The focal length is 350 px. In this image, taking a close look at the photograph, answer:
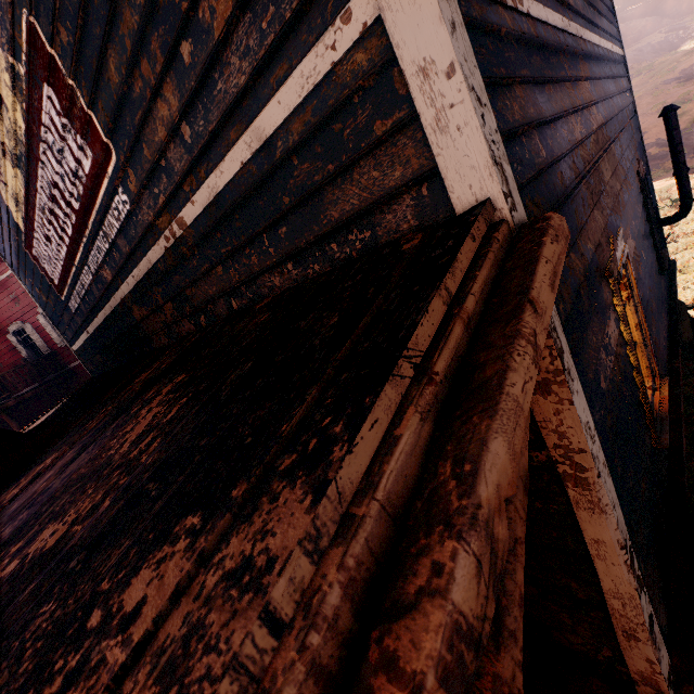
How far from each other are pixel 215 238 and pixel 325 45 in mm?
1480

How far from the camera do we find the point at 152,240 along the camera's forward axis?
3.09 m

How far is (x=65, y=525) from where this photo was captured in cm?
131

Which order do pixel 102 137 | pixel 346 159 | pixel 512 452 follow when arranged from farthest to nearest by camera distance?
pixel 102 137
pixel 346 159
pixel 512 452

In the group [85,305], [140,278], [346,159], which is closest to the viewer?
[346,159]

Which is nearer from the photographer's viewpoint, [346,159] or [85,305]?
[346,159]

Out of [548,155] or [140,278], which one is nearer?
[548,155]

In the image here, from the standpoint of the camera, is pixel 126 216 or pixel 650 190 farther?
pixel 650 190

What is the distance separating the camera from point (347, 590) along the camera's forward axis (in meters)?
0.57

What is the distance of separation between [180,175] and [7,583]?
2.30 m

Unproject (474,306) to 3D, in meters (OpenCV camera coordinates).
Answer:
(0.37, -0.12, 1.01)

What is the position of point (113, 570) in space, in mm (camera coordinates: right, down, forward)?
(-570, 546, 846)

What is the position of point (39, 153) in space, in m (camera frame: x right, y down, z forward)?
(-3.18, -2.00, 3.58)

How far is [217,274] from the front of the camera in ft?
8.95

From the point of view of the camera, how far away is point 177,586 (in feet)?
2.18

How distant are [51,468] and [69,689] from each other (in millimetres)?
2475

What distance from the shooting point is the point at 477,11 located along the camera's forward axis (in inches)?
54.4

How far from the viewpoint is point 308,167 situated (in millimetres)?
1709

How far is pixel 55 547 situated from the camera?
1.20 meters

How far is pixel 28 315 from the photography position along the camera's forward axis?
539 inches

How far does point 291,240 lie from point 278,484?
1.60m

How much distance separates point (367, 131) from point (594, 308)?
5.71 feet

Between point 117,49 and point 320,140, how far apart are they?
1612 millimetres
